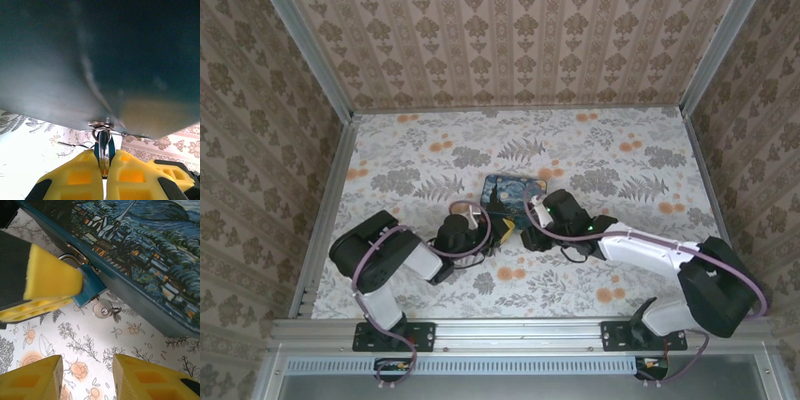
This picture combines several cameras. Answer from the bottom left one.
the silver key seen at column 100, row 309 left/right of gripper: right
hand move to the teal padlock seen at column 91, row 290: right: 0.003 m / up: 0.031 m / forward: 0.033 m
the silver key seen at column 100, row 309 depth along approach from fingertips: 0.082 m
